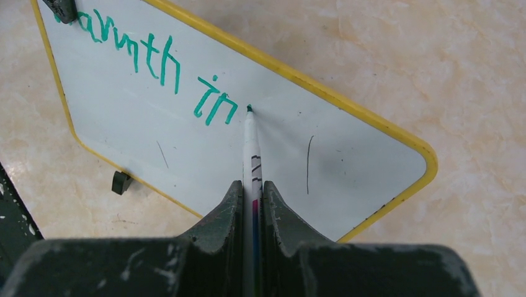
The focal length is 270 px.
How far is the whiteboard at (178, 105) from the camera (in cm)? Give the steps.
Physical span ≈ 29.6 cm
Opposite edges: (41, 32), (381, 215)
Span in the image = sqrt((381 - 41)^2 + (215 - 32)^2) = 386 px
Distance = focal length * physical span / span in the image = 270 * 29.6 / 386 = 20.7 cm
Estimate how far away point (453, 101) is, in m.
0.34
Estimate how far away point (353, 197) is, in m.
0.19
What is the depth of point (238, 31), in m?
0.34
